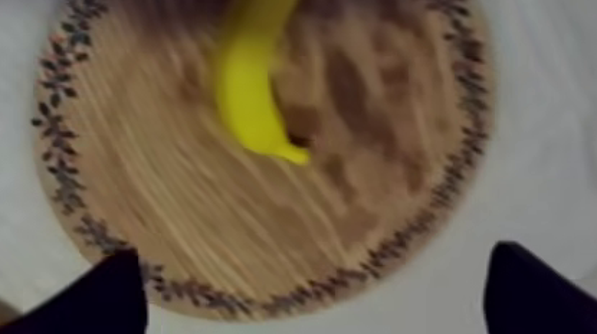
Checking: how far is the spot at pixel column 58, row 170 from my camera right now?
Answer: around 313 millimeters
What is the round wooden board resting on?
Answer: A white surface.
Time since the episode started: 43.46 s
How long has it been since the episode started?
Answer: It has been 43.46 seconds since the episode started.
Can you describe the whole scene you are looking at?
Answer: I'm looking at a round wooden board with a dark leafy pattern around its rim, set on a white surface. A blurry yellow banana is over the board near the top of the view. My two dark gripper fingers show at the lower corners.
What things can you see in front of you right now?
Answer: A yellow banana, a round wooden board, a white surface and two dark gripper fingers.
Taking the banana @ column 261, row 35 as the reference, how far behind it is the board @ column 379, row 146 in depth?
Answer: around 92 millimeters
